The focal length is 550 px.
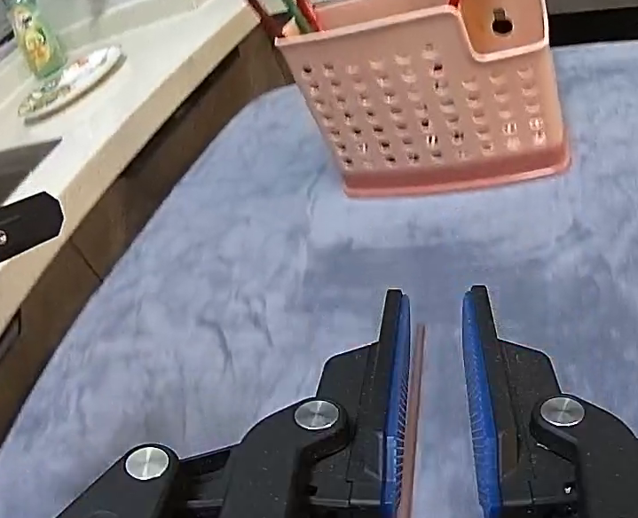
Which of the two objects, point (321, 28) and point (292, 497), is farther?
point (321, 28)

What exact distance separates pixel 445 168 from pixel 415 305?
114 mm

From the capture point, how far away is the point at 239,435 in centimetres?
32.7

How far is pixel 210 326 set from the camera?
1.332 ft

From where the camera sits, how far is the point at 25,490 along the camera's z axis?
357 millimetres

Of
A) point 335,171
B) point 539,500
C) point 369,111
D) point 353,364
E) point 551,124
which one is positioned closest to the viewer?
point 539,500

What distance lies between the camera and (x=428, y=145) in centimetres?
38.4

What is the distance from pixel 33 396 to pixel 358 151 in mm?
354

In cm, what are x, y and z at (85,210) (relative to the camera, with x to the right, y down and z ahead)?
(-25.1, -4.2, 55.0)

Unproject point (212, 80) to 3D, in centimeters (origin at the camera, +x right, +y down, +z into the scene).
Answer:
(-15.5, -24.2, 73.3)

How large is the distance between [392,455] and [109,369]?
0.386 m

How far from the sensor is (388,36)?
326mm

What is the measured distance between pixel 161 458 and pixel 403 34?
12.08 inches

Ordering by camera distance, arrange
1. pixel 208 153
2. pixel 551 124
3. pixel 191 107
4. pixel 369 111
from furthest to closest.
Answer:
pixel 191 107 > pixel 208 153 > pixel 369 111 > pixel 551 124

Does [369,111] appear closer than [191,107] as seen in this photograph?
Yes

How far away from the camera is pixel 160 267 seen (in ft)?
1.595

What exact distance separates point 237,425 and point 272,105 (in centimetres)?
41.3

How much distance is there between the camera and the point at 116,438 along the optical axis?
0.362 meters

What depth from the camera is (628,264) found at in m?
0.289

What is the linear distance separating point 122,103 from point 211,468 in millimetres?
645

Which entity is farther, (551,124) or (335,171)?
(335,171)

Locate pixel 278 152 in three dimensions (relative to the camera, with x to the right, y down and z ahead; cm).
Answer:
(-4.3, -10.6, 55.1)

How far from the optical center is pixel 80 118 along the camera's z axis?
0.673 meters
